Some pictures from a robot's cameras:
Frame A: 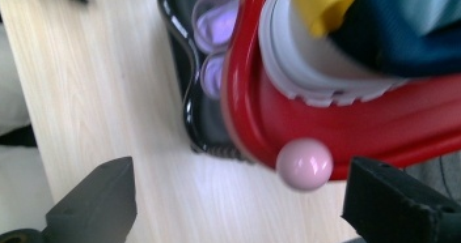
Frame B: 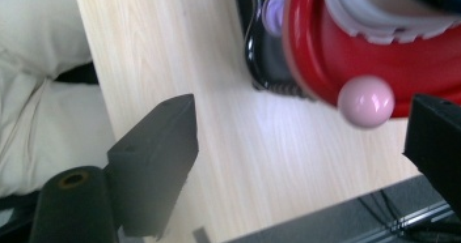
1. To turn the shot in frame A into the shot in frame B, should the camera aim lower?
yes
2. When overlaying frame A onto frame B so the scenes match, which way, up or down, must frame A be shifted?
up
